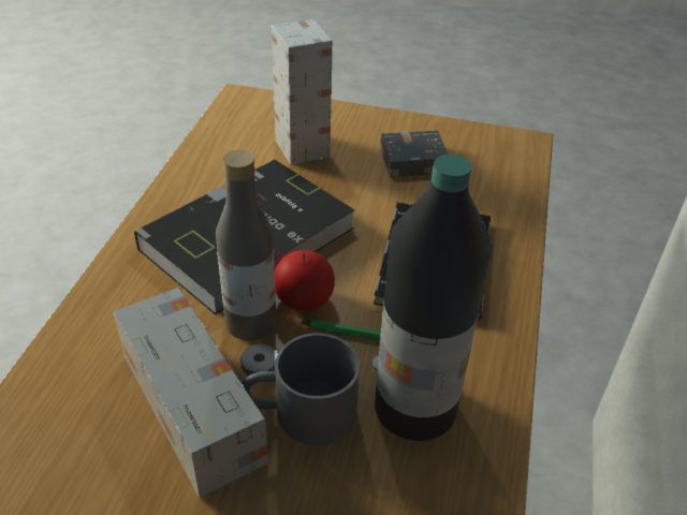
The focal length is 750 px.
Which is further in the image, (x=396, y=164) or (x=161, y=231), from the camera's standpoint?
(x=396, y=164)

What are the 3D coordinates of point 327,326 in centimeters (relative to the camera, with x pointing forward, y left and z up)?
(87.2, 1.8, -8.0)

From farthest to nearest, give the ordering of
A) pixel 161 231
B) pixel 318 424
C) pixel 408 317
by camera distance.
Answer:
pixel 161 231, pixel 318 424, pixel 408 317

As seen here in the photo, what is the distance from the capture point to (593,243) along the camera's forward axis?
2110 millimetres

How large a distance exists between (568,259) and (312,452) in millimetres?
1465

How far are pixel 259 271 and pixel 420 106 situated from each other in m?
1.952

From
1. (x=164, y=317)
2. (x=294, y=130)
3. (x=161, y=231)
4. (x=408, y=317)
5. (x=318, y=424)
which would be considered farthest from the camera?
(x=294, y=130)

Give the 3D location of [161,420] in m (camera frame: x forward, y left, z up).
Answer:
(0.755, 0.183, -0.163)

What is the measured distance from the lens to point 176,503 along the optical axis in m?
0.708

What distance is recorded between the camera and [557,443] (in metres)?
1.607

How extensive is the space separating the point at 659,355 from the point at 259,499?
0.788 meters

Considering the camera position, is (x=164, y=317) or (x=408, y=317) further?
(x=164, y=317)

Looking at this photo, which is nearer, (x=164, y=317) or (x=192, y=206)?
(x=164, y=317)

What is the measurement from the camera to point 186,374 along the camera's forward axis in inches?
28.73

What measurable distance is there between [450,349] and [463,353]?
0.94 inches

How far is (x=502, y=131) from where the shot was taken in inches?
47.86

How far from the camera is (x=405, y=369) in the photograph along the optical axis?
70.3 cm

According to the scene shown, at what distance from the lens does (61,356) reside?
83.7 cm

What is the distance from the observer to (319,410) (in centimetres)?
72.2

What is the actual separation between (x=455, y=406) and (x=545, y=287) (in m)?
1.284

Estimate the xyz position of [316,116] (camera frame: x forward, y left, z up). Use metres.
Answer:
(1.088, 0.040, 0.204)

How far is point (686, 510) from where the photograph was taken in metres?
0.968

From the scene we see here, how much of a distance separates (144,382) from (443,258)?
35.1 centimetres
